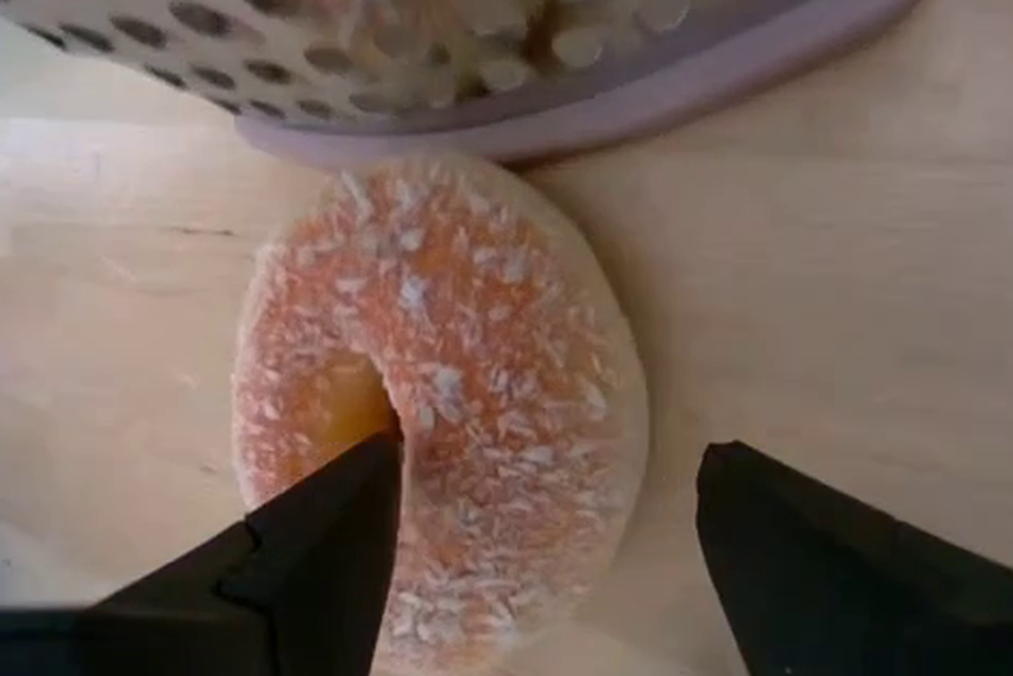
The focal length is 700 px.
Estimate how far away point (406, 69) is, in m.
0.111
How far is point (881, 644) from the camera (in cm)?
6.4
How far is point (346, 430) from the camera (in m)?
0.126
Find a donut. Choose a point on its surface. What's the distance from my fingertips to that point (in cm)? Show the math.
Where the fingertips would meet: at (556, 461), depth ≈ 10.9 cm
Donut: at (445, 410), depth ≈ 11.4 cm
Ahead = object depth − fingertip depth = 11.4 − 10.9 = 0.5 cm
Right of the fingertips ≈ -1.8 cm
Down from the fingertips ≈ -0.7 cm
Total distance = √(ahead² + right² + down²) = √(0.5² + (-1.8)² + (-0.7)²) = 2.0 cm
